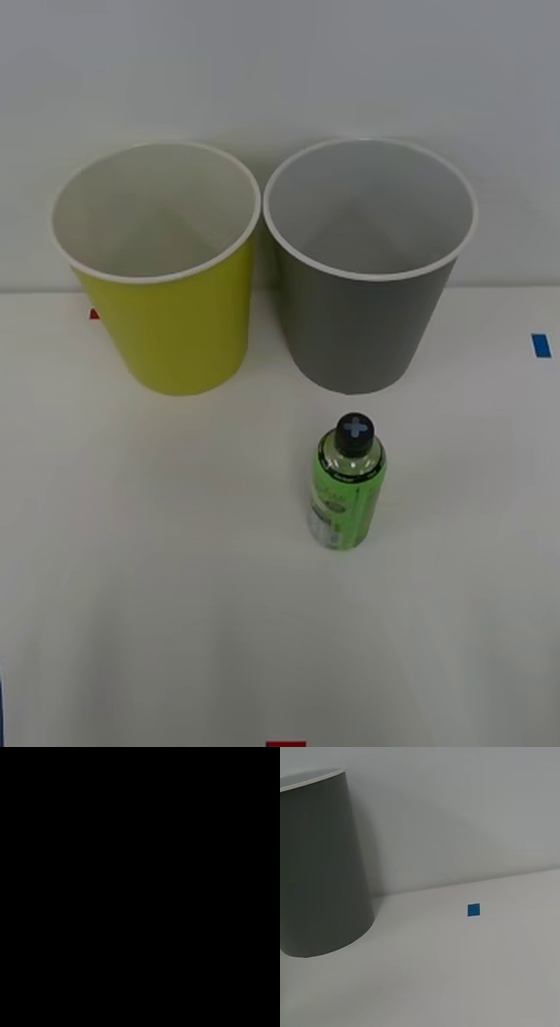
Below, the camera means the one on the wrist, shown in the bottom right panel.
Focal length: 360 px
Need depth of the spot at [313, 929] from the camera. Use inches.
20.1 inches
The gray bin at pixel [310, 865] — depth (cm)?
47.5 centimeters
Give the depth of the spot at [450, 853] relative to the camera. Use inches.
25.1 inches
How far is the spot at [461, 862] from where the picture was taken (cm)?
64.3 centimeters
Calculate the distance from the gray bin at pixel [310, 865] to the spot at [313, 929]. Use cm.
9.4 centimeters
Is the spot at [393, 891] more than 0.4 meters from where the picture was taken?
yes
